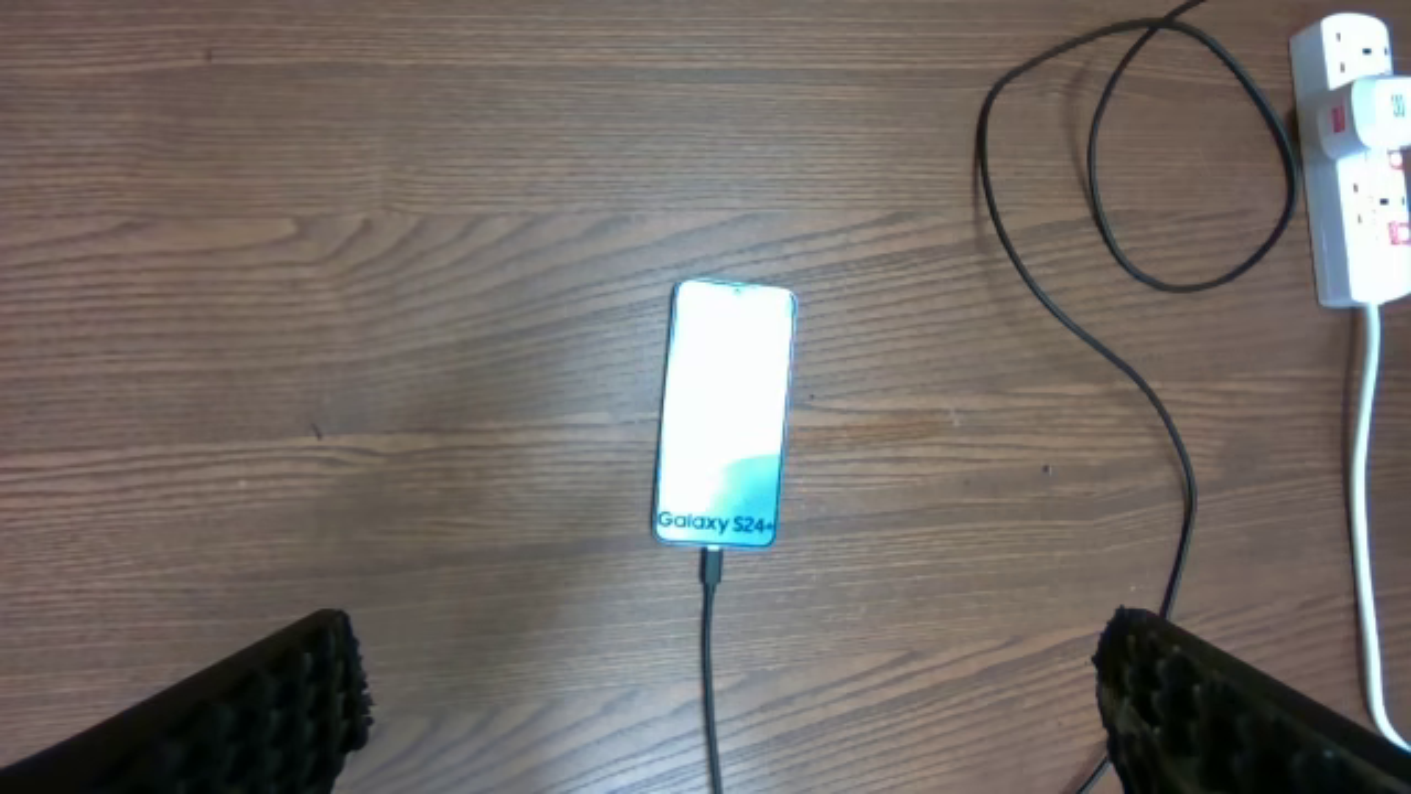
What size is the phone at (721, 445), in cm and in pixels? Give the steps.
Physical size ≈ 15.8 cm
Edge pixels: (713, 544), (736, 283)
Apparent size = √((736 − 713)² + (544 − 283)²) = 262 px
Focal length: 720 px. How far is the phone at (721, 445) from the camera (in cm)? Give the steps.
Depth = focal length × physical size ÷ apparent size = 720 × 15.8 ÷ 262 = 43.4 cm
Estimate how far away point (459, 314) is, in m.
0.41
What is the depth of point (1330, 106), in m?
0.49
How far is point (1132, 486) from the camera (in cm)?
49.3
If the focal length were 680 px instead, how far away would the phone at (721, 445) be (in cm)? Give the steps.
Depth = focal length × physical size ÷ apparent size = 680 × 15.8 ÷ 262 = 41.0 cm
